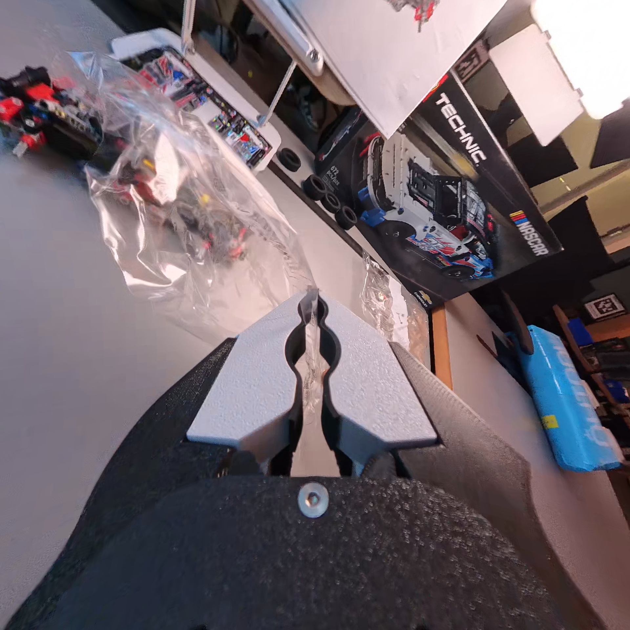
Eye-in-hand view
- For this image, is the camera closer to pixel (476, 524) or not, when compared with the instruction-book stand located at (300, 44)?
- Yes.
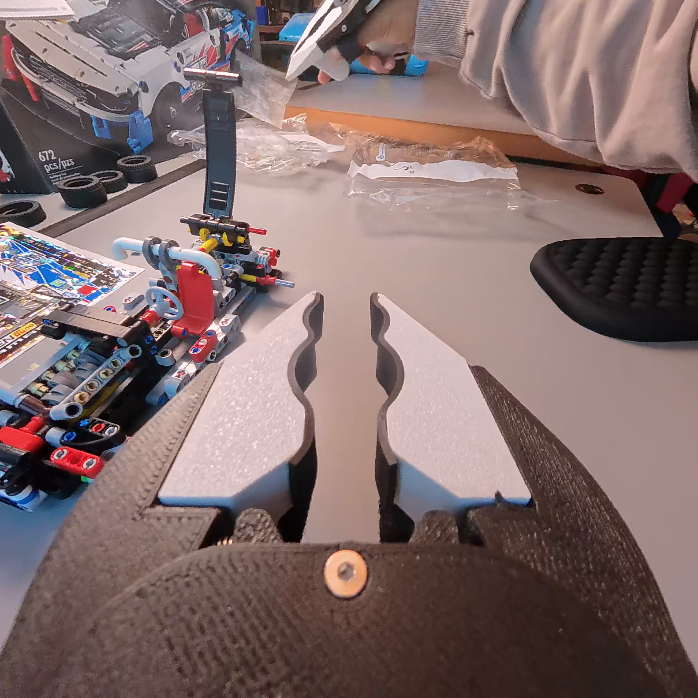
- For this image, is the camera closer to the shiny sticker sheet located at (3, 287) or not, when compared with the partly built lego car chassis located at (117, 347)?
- No.
